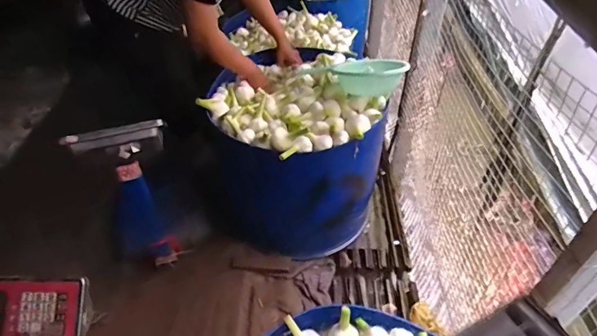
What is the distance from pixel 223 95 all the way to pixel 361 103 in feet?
1.46

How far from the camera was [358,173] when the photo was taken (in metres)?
1.22

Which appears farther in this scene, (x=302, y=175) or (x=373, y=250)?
(x=373, y=250)

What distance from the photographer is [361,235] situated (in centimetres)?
153.9

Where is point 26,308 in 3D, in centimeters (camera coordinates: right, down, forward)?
(-46.9, 24.1, 69.8)

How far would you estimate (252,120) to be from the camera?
4.069ft

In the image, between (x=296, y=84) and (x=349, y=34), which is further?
(x=349, y=34)

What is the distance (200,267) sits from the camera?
56.14 inches

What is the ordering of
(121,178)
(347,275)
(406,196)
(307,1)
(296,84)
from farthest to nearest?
1. (307,1)
2. (406,196)
3. (347,275)
4. (296,84)
5. (121,178)

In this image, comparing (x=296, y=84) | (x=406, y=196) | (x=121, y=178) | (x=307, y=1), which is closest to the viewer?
(x=121, y=178)

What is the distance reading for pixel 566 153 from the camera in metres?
2.08

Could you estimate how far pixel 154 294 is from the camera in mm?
1409

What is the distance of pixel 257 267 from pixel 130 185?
2.467 feet

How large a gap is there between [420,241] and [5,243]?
182.9 centimetres

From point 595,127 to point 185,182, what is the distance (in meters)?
2.01

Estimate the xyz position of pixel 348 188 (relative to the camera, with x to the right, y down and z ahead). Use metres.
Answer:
(0.156, 0.064, 1.268)

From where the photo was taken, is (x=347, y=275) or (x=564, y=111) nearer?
(x=347, y=275)

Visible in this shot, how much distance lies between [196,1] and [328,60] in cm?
49.2

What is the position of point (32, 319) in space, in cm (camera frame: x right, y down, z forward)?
(-45.7, 26.0, 69.6)

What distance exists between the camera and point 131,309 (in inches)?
54.50

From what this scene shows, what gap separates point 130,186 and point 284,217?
860mm

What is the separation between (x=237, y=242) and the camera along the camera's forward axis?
141.9cm

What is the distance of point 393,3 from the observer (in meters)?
2.04
